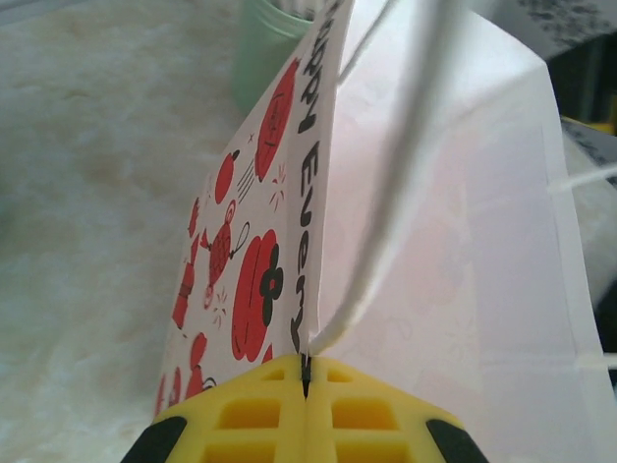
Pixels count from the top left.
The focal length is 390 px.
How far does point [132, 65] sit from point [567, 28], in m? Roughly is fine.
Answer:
0.66
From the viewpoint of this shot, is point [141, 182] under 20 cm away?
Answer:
No
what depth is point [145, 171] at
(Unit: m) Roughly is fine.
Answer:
0.42
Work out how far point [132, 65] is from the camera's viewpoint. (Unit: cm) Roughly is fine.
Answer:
46
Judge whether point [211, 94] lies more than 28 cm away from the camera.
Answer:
Yes
